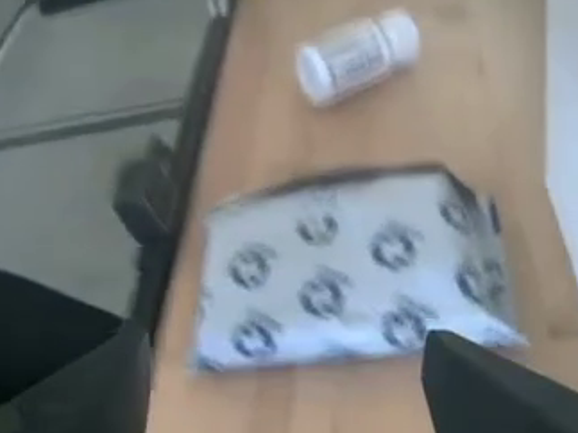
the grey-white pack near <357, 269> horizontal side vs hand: Right.
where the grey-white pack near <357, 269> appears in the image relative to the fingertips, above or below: Above.
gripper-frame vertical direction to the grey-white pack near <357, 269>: Down.
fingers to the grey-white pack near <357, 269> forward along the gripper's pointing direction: 21 centimetres.
